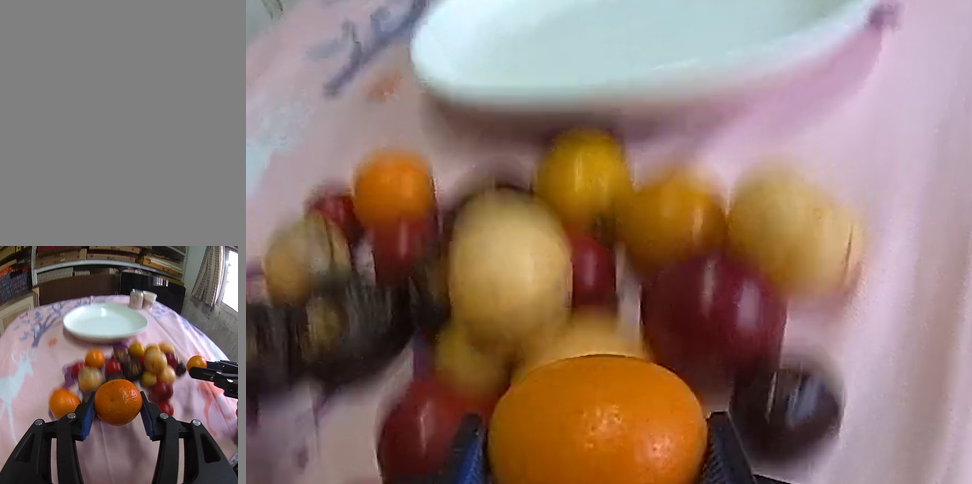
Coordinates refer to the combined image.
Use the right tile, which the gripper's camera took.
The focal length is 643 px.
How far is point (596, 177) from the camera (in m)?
0.22
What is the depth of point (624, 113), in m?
0.25
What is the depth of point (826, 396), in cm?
15.1
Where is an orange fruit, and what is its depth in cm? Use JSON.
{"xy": [598, 450], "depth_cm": 10.2}
